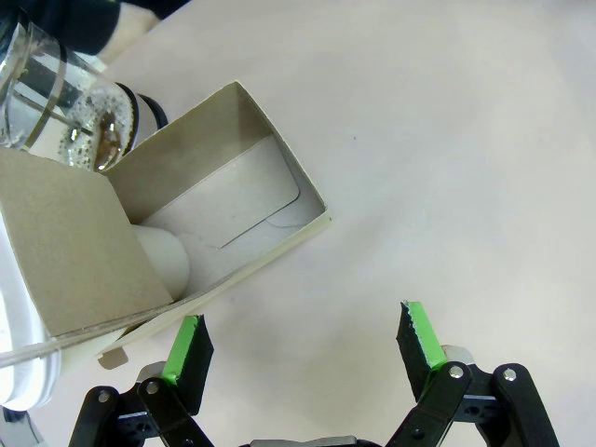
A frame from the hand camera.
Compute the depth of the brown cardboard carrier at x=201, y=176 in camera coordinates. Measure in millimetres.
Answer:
The depth is 250 millimetres.
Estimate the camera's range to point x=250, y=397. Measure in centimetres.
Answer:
Its depth is about 24.4 centimetres.
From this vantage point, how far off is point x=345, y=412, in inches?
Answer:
9.2 inches or so.
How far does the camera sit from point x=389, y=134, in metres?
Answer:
The depth is 0.240 metres.
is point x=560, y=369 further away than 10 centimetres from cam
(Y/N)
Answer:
Y
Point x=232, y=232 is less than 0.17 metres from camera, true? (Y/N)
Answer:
N
